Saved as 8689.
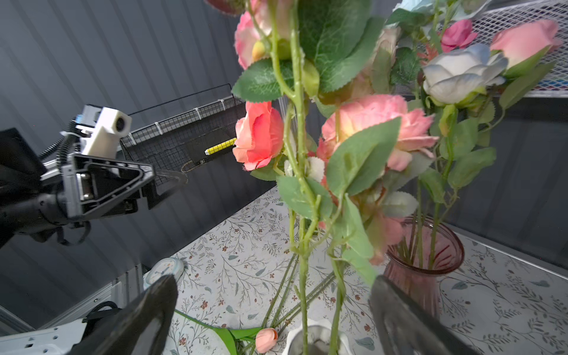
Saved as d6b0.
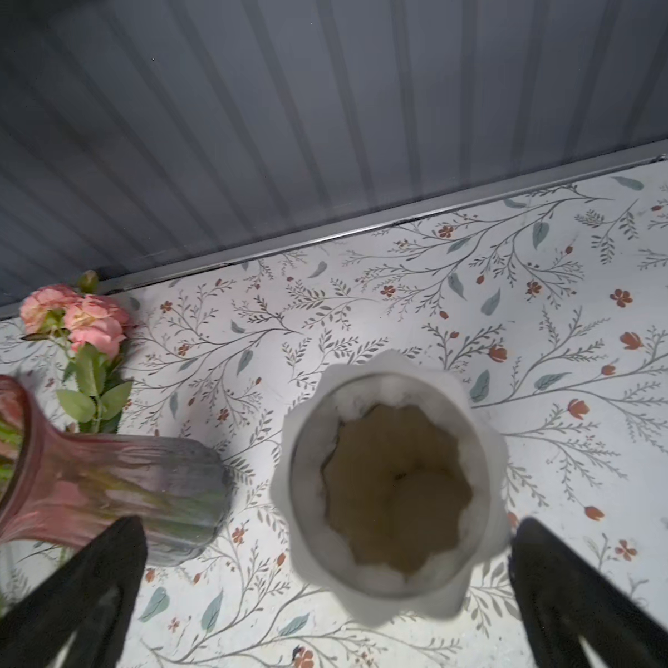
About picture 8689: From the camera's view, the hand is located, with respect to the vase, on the left.
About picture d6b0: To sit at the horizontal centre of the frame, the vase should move right.
